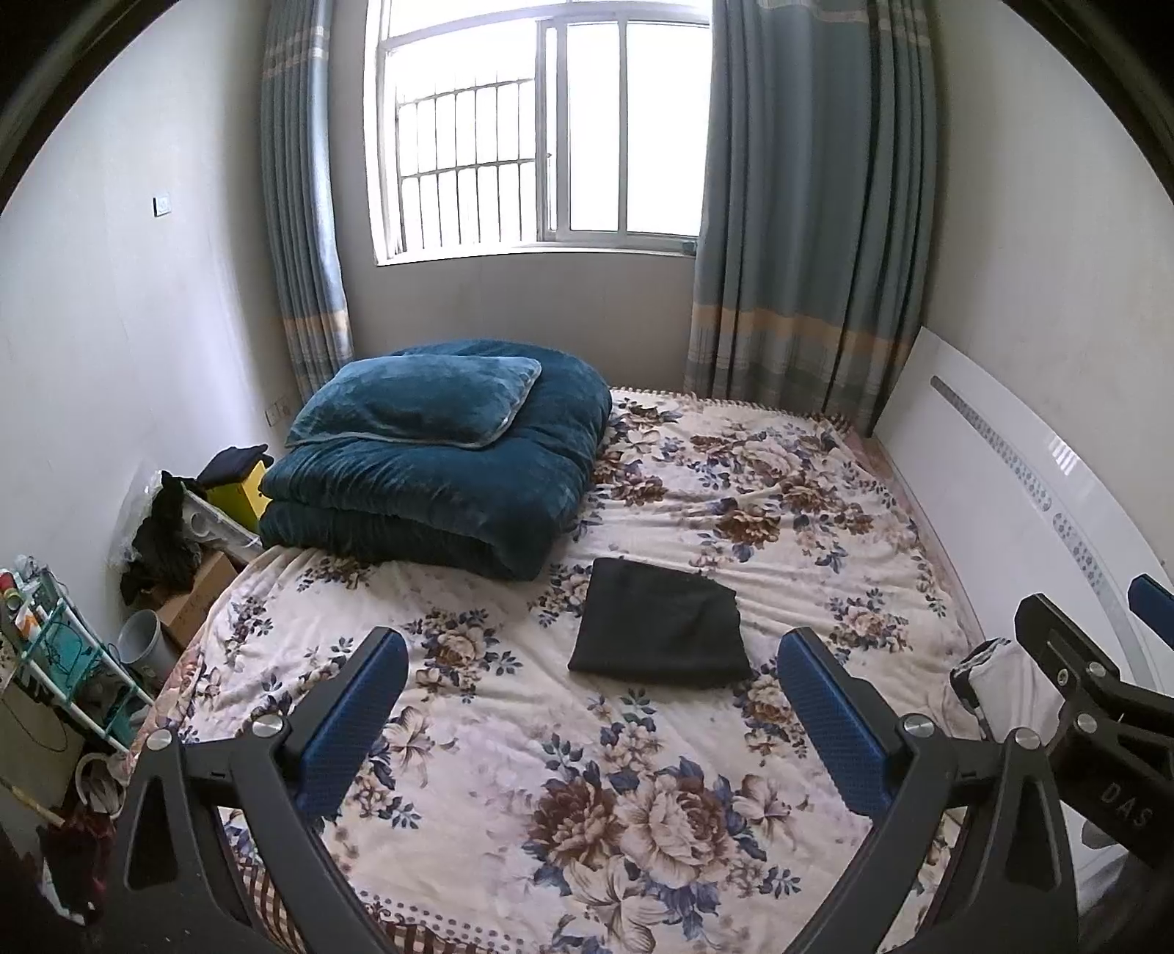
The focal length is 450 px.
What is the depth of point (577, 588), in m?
0.875
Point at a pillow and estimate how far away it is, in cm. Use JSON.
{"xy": [417, 404], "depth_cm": 97.6}
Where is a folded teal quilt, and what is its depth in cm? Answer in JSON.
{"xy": [439, 492], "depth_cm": 81.8}
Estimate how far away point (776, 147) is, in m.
1.022
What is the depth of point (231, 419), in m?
1.401
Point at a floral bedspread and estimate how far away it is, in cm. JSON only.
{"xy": [557, 771], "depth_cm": 57.6}
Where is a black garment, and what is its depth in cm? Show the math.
Location: (661, 624)
Edge pixels: (582, 611), (743, 642)
Apparent size = sqrt((743 - 582)^2 + (642 - 611)^2) = 164 px
Physical size: about 29.4 cm
Distance = focal length * physical size / apparent size = 450 * 29.4 / 164 = 80.7 cm
